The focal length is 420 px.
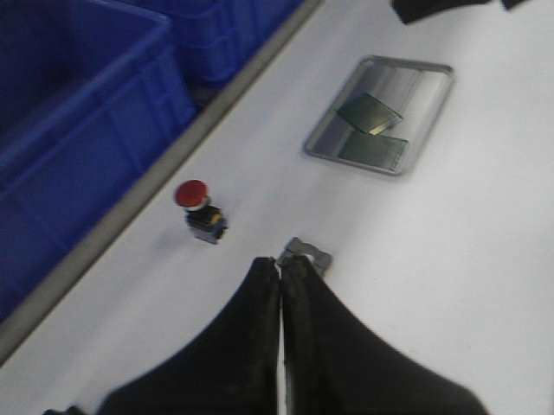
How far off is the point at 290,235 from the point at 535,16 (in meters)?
0.563

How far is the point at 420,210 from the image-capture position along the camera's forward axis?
48.3cm

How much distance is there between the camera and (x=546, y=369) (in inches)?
13.72

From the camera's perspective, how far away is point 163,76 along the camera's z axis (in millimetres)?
546

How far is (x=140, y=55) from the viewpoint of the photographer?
49.8 cm

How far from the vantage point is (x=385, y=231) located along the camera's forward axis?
474 mm

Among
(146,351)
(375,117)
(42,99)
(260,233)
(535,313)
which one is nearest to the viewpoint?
(535,313)

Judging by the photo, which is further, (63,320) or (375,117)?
(375,117)

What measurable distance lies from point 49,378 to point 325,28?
701mm

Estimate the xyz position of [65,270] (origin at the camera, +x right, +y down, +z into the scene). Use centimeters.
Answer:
(-24.7, 9.5, 49.7)

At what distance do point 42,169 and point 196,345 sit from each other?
1.415ft

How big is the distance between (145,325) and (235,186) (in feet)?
0.679

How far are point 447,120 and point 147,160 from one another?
16.08 inches

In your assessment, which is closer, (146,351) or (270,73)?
(146,351)

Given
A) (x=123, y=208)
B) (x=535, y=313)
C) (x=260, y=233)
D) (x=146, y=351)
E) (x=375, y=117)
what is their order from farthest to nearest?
(x=375, y=117)
(x=123, y=208)
(x=260, y=233)
(x=146, y=351)
(x=535, y=313)

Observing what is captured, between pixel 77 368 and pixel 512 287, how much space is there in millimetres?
435

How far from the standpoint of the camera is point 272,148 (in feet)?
1.999

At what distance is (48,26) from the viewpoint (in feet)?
2.222

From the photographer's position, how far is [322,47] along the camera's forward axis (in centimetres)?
76.7

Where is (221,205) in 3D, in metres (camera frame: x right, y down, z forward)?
(-0.074, 0.022, 0.552)

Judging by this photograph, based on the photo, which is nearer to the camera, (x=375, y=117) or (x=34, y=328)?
(x=34, y=328)

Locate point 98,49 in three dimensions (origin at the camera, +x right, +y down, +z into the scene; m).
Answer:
(-0.273, -0.211, 0.651)

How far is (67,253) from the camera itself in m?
0.503
